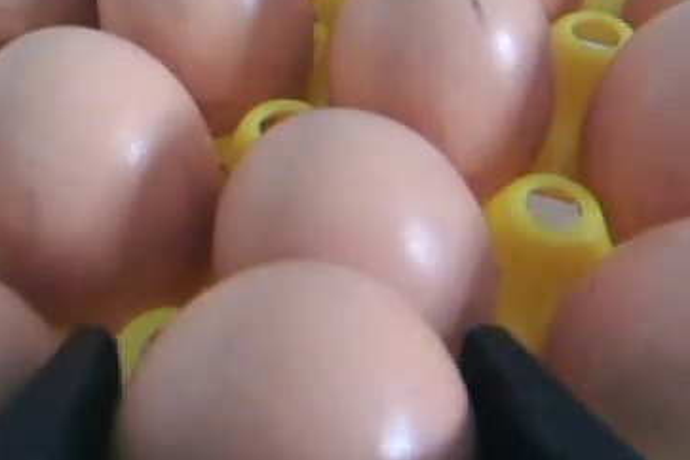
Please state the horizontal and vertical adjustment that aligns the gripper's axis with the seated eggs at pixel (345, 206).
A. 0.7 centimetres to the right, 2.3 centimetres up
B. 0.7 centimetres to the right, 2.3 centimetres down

A. 0.7 centimetres to the right, 2.3 centimetres up

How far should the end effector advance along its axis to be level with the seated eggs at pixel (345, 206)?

0.7 centimetres

